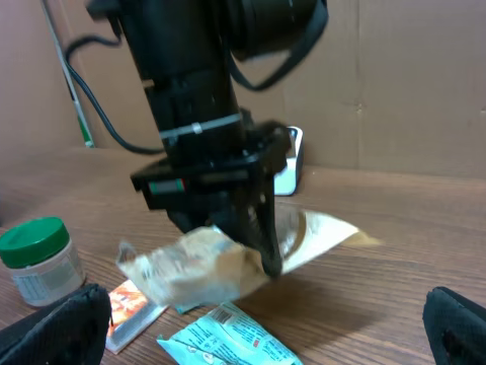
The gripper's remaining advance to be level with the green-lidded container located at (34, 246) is 21.2cm.
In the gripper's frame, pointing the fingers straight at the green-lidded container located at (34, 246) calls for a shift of 25.1cm to the left and 13.6cm down.
